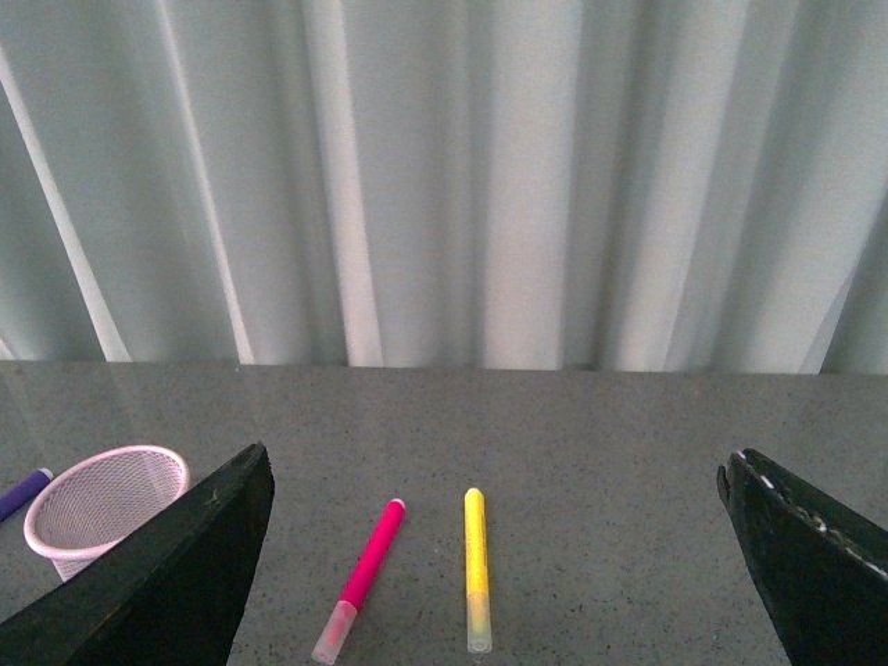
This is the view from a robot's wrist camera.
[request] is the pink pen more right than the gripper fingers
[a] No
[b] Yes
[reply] a
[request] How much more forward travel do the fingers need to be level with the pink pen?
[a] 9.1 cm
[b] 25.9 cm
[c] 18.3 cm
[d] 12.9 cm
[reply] d
